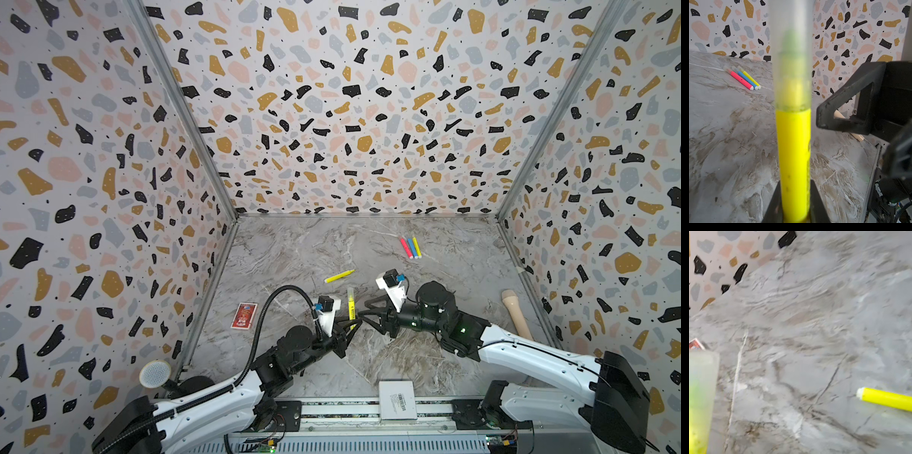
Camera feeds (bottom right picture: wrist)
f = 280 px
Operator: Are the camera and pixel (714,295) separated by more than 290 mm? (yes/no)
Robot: yes
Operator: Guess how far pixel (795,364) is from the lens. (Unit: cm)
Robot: It's about 45.3 cm away.
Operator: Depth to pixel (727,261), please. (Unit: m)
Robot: The depth is 0.706 m.
